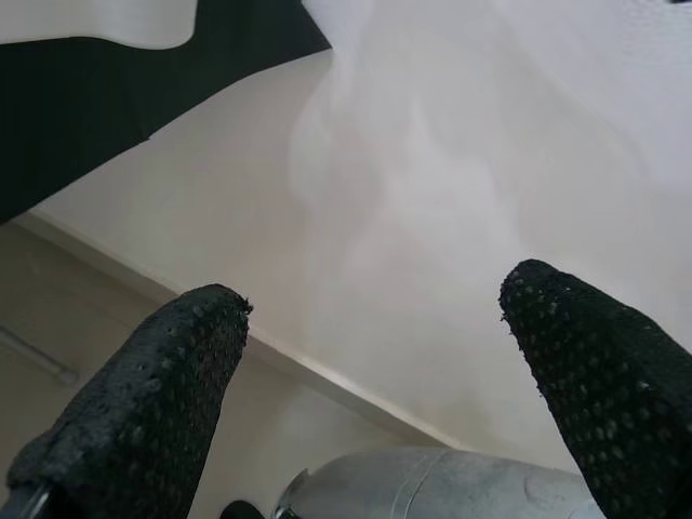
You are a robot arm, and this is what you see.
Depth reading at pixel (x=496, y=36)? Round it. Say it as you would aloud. Thirty-seven centimetres
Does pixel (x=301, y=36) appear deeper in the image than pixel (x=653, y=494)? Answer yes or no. Yes
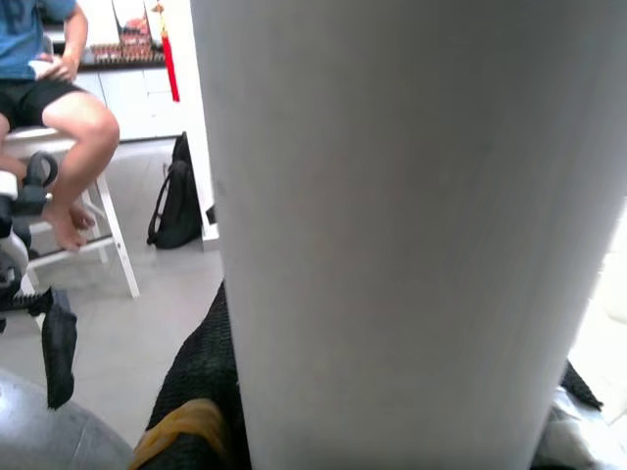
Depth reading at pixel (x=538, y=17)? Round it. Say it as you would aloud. Four centimetres
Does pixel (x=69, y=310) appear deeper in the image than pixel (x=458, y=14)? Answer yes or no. Yes
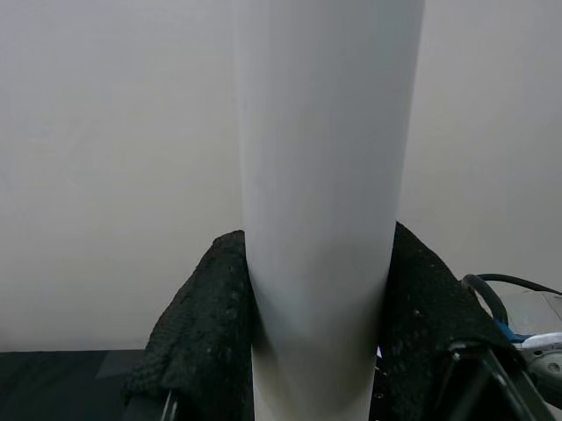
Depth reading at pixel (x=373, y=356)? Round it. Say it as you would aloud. Eight centimetres
